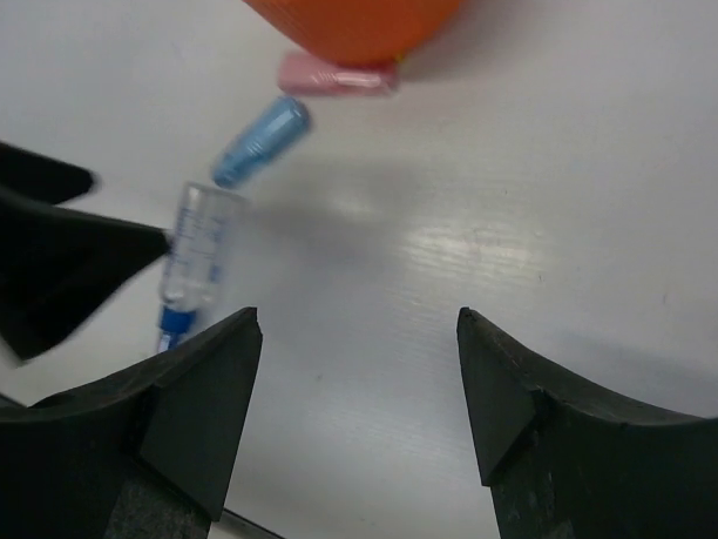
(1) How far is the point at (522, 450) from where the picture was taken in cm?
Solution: 8.2 centimetres
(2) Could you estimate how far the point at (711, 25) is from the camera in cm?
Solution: 21.0 centimetres
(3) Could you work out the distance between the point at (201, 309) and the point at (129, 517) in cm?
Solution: 27.7 centimetres
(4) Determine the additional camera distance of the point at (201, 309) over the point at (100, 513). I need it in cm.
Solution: 27.2 centimetres
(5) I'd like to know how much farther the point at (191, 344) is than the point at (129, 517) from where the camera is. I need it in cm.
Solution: 3.5 centimetres
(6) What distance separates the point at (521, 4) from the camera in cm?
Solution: 25.2 centimetres
